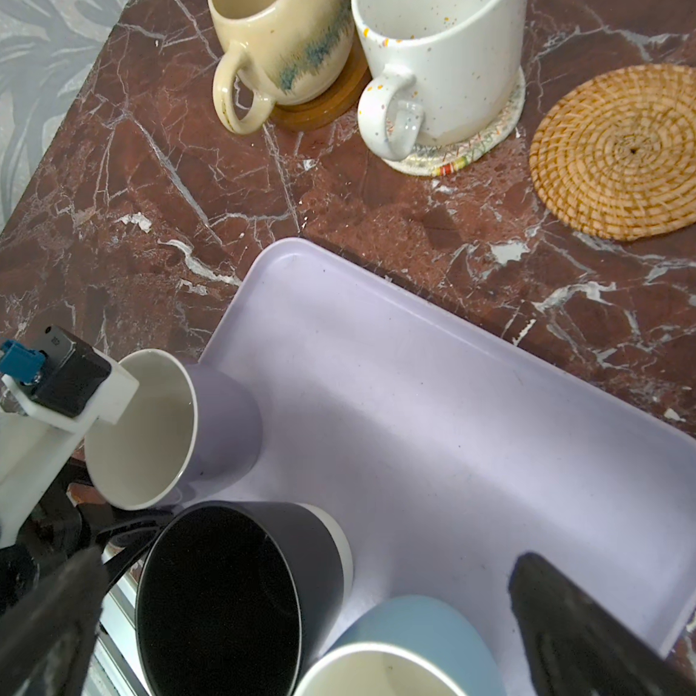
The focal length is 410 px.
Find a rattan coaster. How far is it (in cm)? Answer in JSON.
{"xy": [645, 142], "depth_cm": 24.2}
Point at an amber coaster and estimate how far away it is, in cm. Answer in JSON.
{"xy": [302, 117], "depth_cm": 34.6}
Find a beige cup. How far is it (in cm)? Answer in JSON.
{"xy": [282, 16], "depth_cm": 26.8}
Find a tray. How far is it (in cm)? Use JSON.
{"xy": [468, 458], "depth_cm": 24.5}
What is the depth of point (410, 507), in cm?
25.2
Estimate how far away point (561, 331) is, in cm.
24.3
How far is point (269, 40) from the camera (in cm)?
27.8
